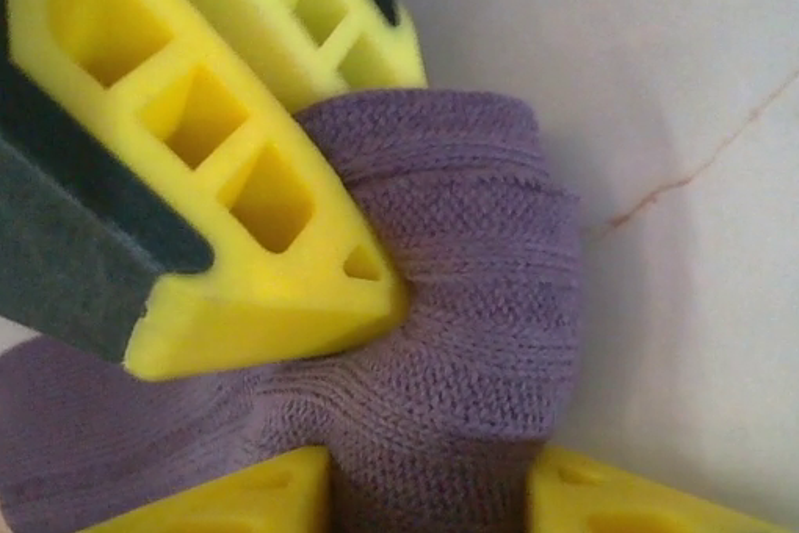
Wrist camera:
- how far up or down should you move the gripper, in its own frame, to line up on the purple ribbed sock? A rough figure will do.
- Up by 2 cm.
